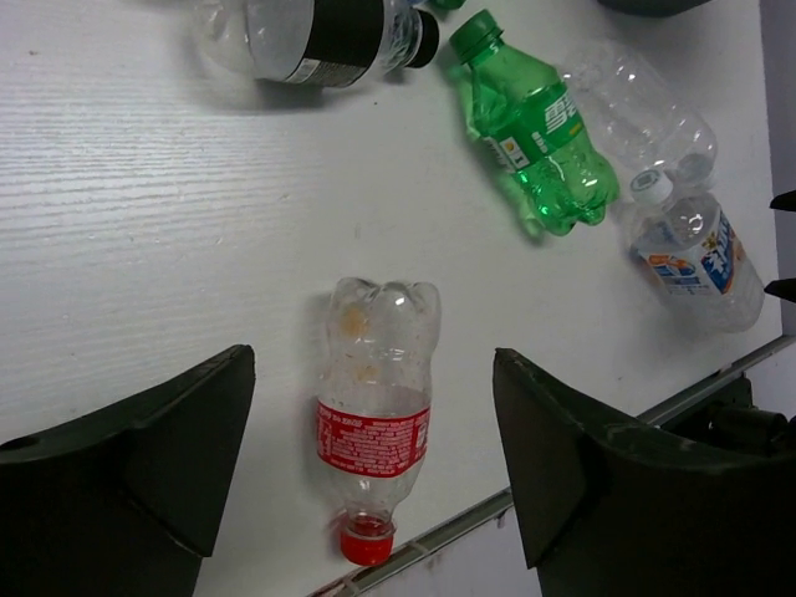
If you were aiming the camera, would you swing it right or left to put the white cap at <651, 187> dead centre?
right
If the gripper moved a little to the right in this view, would it get closer to the white cap at <651, 187>?
yes
If the image were mirrored left-to-right, which side would the red-labelled bottle at <382, 328> be on relative to the green bottle at <526, 117>, left or right?
right
Would a gripper moving from the red-labelled bottle at <382, 328> to the green bottle at <526, 117> need to go leftward in the frame?
no
Suppose you skip the white cap at <651, 187> except when it is farther from the camera than the red-labelled bottle at <382, 328>. Do you skip the white cap at <651, 187>?
no
